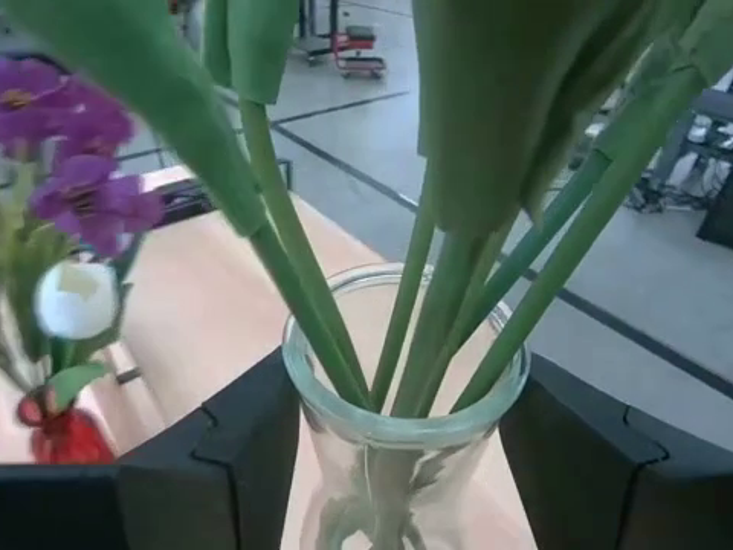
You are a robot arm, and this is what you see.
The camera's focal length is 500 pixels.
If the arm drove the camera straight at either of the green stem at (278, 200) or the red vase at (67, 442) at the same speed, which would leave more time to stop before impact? the red vase
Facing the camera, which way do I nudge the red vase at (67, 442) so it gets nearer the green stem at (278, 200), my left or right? left
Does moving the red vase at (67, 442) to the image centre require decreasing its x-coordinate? no
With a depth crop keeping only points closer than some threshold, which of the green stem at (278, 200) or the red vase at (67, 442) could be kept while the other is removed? the green stem
